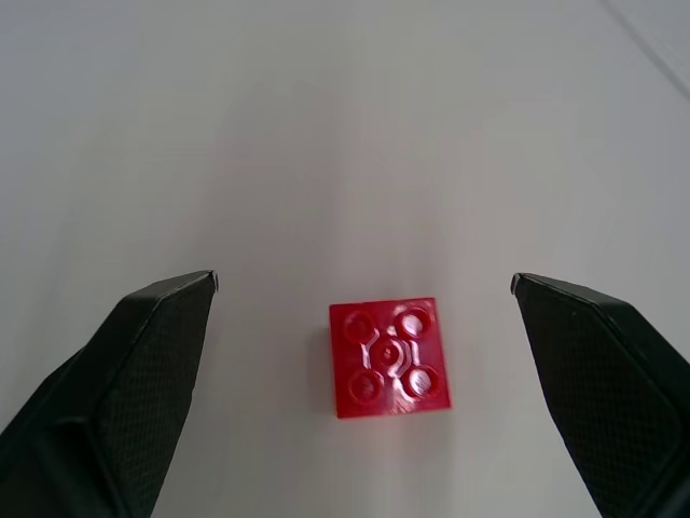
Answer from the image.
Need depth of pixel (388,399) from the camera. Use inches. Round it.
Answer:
5 inches
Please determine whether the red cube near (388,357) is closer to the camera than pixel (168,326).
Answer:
no
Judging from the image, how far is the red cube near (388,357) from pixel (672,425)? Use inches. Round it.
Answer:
3 inches
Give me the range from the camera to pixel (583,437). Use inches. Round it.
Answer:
3 inches
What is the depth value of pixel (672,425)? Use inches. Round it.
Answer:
2 inches
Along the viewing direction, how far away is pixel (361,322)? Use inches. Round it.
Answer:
5 inches
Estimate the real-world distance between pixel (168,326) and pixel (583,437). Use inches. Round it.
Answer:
3 inches
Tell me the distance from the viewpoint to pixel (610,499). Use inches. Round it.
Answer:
3 inches
